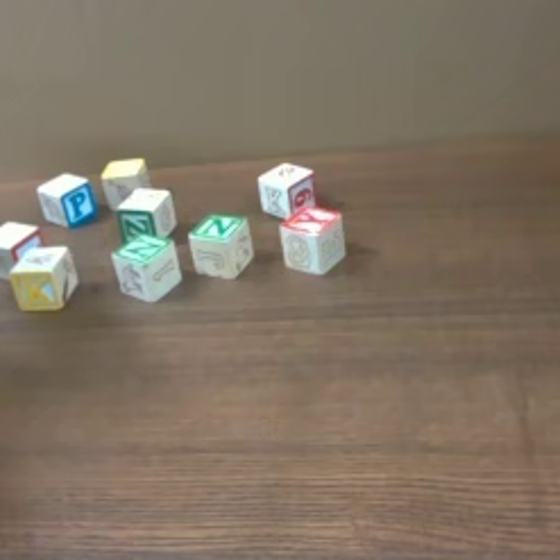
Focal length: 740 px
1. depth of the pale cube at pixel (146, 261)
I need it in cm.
I'd estimate 45.7 cm.
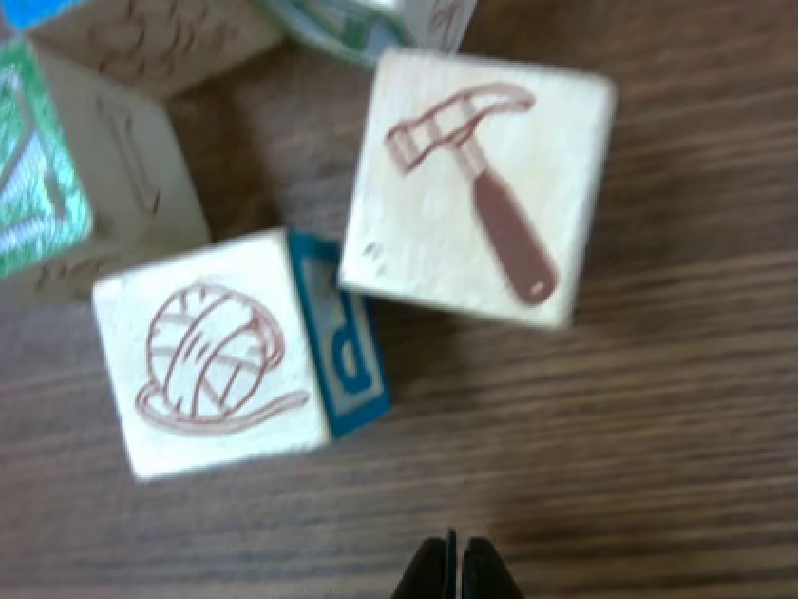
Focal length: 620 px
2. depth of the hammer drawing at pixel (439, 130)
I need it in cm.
I'd estimate 7.5 cm.
